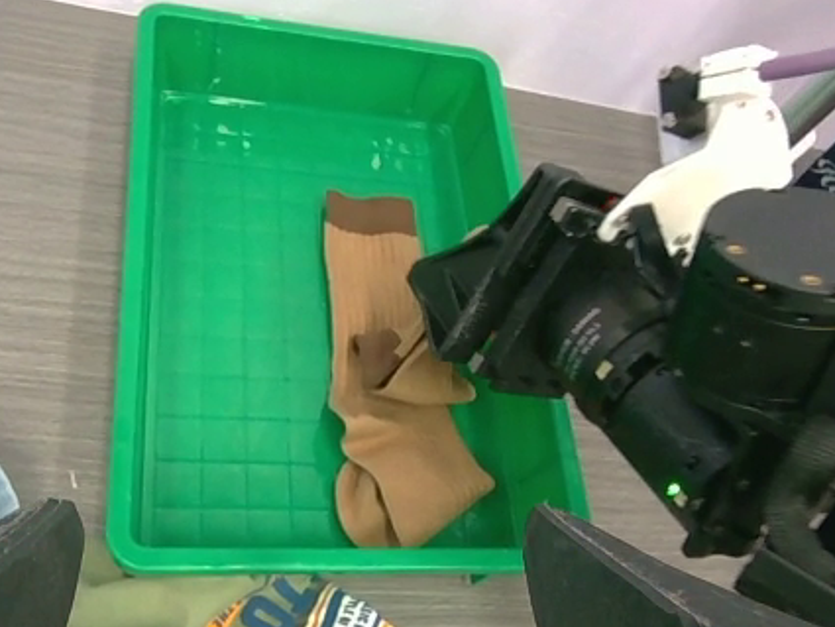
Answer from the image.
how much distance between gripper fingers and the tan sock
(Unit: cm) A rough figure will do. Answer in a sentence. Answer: The gap between the jaw tips and the tan sock is about 29 cm.
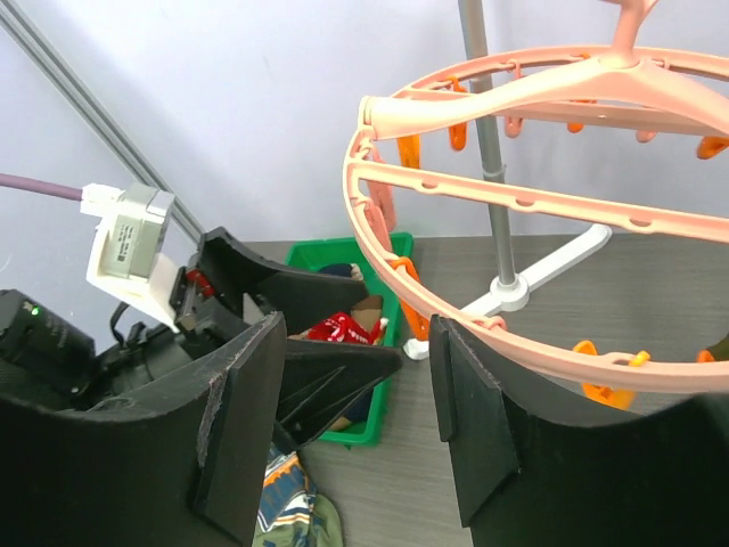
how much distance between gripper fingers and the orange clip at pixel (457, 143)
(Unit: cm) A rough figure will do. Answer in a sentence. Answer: The gap between the jaw tips and the orange clip at pixel (457, 143) is about 26 cm.
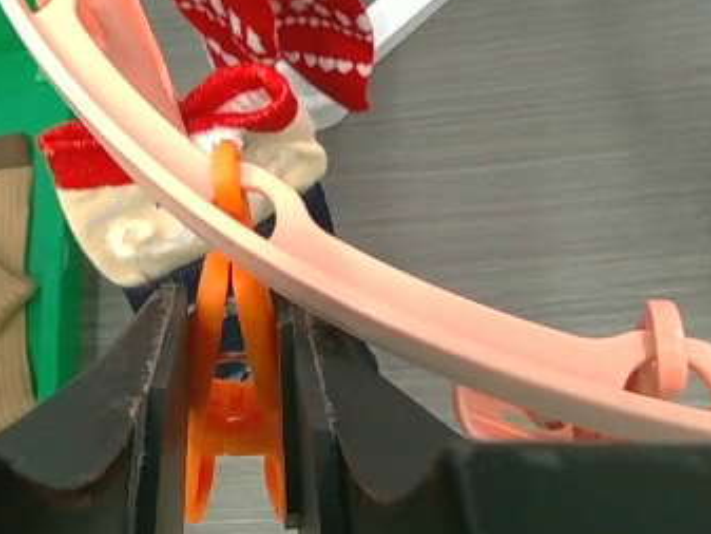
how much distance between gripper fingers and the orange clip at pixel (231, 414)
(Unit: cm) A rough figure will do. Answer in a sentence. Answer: The gap between the jaw tips and the orange clip at pixel (231, 414) is about 2 cm.
